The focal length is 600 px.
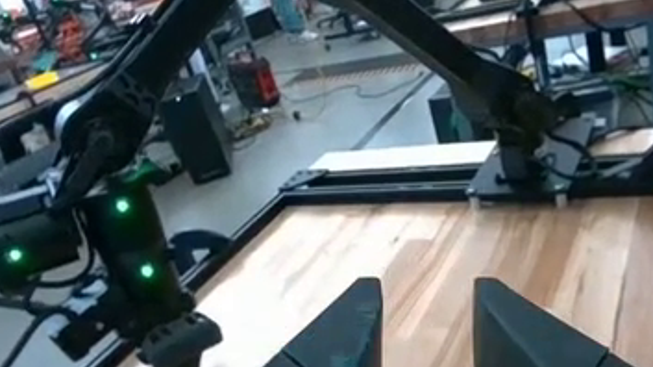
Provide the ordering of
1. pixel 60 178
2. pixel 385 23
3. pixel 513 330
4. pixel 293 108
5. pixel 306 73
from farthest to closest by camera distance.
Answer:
pixel 306 73
pixel 293 108
pixel 385 23
pixel 60 178
pixel 513 330

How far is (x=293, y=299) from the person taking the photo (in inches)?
26.96

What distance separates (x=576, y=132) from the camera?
779mm

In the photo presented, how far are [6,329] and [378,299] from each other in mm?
3237

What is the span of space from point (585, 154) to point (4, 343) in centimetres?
281.3

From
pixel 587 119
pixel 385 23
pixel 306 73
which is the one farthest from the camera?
pixel 306 73

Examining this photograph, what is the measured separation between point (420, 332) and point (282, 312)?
17.7 centimetres

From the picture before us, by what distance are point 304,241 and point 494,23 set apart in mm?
1157

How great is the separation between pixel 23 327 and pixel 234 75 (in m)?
2.907

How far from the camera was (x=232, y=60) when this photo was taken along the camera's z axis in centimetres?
535.9

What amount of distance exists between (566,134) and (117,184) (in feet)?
1.865

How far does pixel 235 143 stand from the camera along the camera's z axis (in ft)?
15.062

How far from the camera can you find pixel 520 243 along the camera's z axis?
0.640 meters

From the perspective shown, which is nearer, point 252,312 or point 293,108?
point 252,312

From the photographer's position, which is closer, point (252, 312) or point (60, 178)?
point (60, 178)

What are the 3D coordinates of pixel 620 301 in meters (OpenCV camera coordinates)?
(0.261, 0.104, 0.506)

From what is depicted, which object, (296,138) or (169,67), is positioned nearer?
(169,67)

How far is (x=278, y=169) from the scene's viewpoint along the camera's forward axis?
3799 mm

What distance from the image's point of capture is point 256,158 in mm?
4134

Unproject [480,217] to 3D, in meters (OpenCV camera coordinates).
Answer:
(0.188, 0.042, 0.719)

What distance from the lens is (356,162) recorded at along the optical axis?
97.3cm

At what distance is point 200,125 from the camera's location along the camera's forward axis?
3953 mm

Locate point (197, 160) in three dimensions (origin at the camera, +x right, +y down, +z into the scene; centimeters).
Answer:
(-84.1, -14.9, 403.7)
